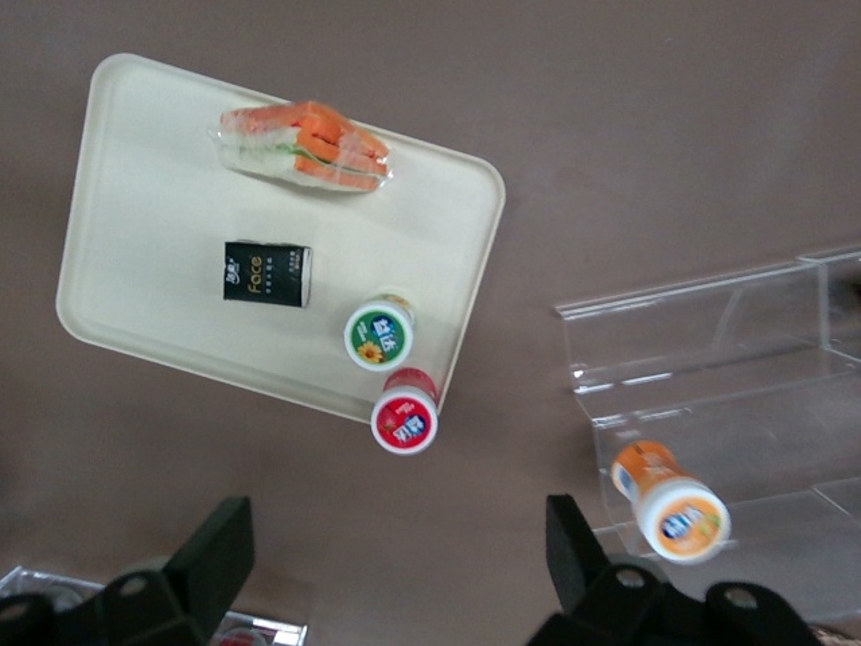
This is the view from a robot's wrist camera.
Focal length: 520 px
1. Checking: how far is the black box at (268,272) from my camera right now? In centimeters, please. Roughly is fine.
46 centimeters.
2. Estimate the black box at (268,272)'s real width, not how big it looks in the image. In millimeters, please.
69 millimeters.
